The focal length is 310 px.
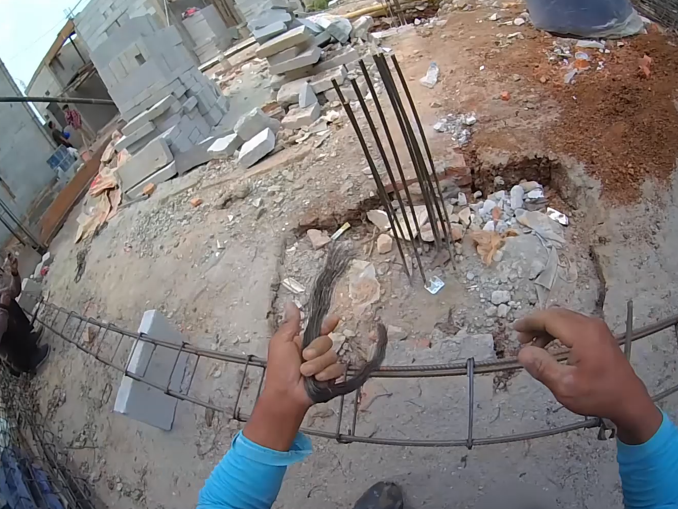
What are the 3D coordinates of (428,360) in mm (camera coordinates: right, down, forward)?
(215, 257, 707)

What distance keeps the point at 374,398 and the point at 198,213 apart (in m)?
1.281

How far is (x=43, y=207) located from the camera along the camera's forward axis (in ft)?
11.742

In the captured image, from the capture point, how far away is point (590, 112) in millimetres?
758

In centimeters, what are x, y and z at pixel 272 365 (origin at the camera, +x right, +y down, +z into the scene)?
(-7.7, 13.5, 35.7)

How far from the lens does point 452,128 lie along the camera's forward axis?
114.0 centimetres

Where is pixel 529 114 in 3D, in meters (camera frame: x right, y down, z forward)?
(0.760, -0.508, 0.968)

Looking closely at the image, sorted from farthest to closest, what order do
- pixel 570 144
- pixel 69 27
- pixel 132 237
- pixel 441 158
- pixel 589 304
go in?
pixel 69 27 → pixel 132 237 → pixel 441 158 → pixel 570 144 → pixel 589 304

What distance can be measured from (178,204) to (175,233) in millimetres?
269

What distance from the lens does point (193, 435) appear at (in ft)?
2.610

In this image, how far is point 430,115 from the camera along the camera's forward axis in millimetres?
1272

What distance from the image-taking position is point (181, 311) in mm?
1136

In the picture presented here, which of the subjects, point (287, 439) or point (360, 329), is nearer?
point (287, 439)

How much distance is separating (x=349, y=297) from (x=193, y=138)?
1.924 metres

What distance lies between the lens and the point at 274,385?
0.347 meters

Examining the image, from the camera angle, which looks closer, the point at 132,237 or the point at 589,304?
the point at 589,304

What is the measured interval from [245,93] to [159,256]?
203.6 cm

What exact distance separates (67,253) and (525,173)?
128.45 inches

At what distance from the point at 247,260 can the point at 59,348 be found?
5.100ft

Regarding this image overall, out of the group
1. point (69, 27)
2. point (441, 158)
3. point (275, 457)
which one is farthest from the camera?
point (69, 27)

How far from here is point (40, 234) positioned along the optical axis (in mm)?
2209

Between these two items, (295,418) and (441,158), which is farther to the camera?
(441,158)

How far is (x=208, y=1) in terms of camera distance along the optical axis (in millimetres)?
4339
